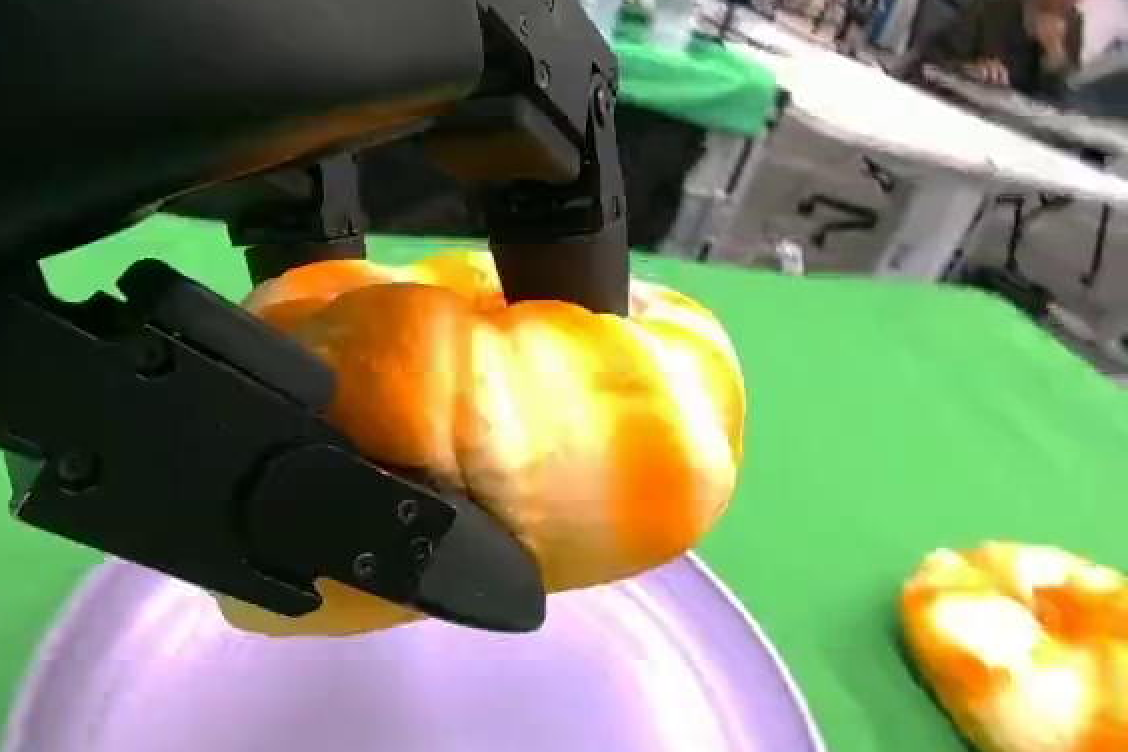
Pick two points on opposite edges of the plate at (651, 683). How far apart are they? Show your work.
Physical size: about 19.6 cm
Edges: (29, 673), (787, 673)
Size in pixels = 787 - 29 = 758 px
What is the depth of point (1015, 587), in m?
0.280
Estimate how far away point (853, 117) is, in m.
0.972
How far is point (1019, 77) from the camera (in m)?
2.419
